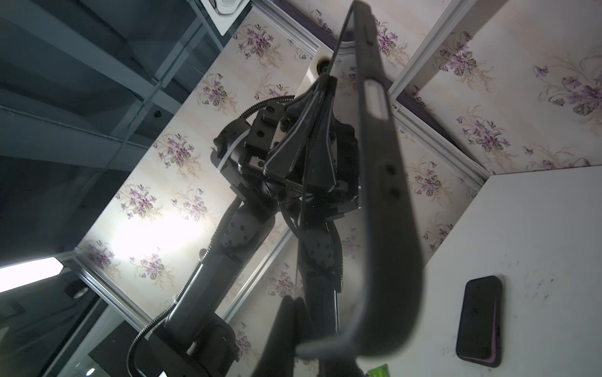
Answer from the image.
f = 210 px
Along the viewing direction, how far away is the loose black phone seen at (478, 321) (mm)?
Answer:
The camera is 386 mm from the loose black phone seen at (478, 321).
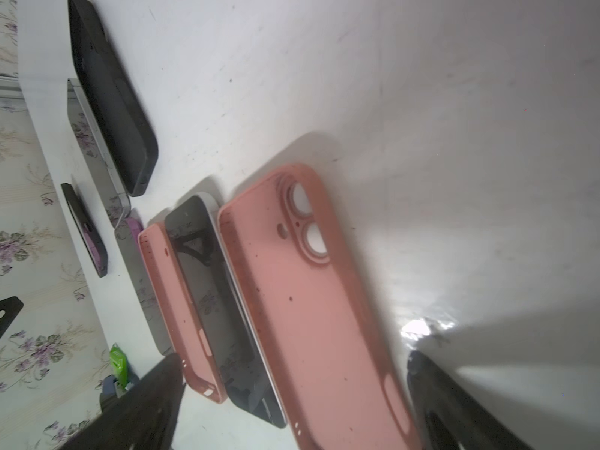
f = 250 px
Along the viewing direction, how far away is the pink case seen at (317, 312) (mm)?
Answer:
The camera is 123 mm from the pink case seen at (317, 312).
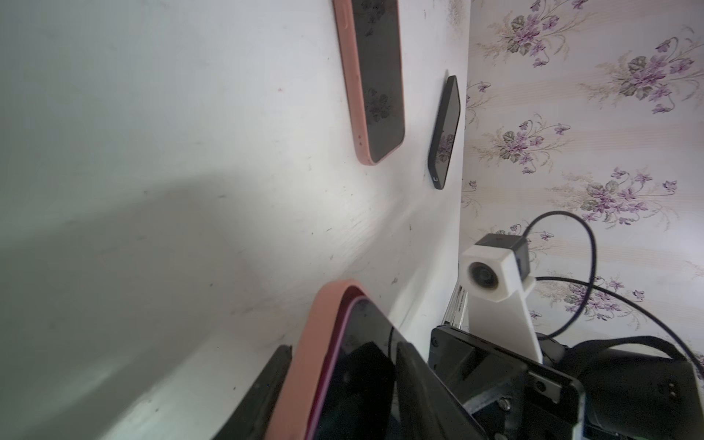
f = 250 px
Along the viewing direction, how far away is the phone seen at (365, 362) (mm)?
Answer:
The camera is 85 mm from the phone seen at (365, 362).
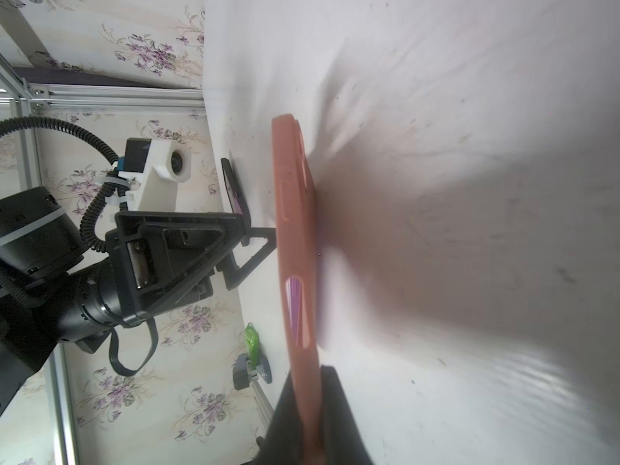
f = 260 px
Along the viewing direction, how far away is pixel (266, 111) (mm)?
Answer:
The camera is 257 mm from pixel (266, 111).
